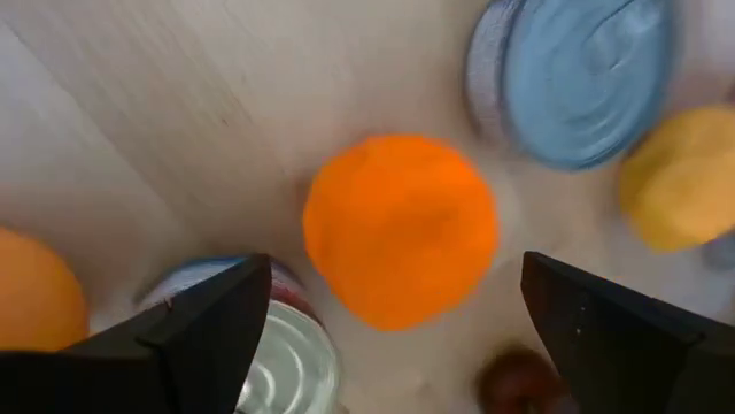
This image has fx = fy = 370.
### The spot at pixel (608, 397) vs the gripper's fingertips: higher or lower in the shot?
The spot at pixel (608, 397) is lower in the shot.

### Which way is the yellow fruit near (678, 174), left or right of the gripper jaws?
Right, judging by the image.

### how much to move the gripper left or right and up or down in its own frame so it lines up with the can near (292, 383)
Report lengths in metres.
It's 0.04 metres to the left and 0.06 metres down in the gripper's frame.

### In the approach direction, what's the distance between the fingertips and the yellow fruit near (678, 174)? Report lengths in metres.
0.08 metres from the fingertips.

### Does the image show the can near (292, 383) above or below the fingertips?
In the image, the can near (292, 383) is below the fingertips.

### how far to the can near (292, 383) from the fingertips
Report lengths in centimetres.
roughly 7 centimetres

